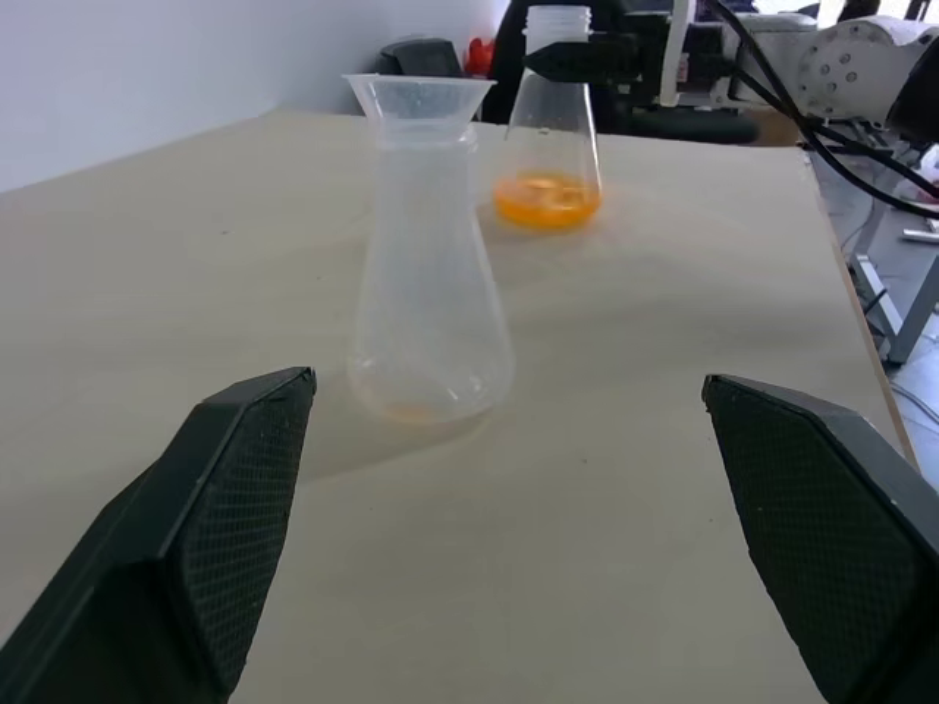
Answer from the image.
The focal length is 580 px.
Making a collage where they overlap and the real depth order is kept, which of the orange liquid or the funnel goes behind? the orange liquid
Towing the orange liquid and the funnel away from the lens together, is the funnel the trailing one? yes
